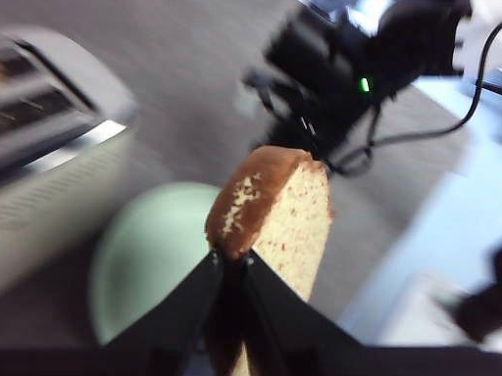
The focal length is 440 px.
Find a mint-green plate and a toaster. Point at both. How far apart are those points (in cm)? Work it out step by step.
Mint-green plate: pixel (151, 245), depth ≈ 50.8 cm
Toaster: pixel (19, 175), depth ≈ 32.1 cm
Difference in the image plane ≈ 10.2 cm
Depth difference = 50.8 - 32.1 = 18.7 cm
Distance = √(difference in the image plane² + depth difference²) = √(10.2² + 18.7²) = 21.3 cm
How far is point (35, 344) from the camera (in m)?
0.415
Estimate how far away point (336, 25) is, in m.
0.419
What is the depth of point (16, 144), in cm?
33.7
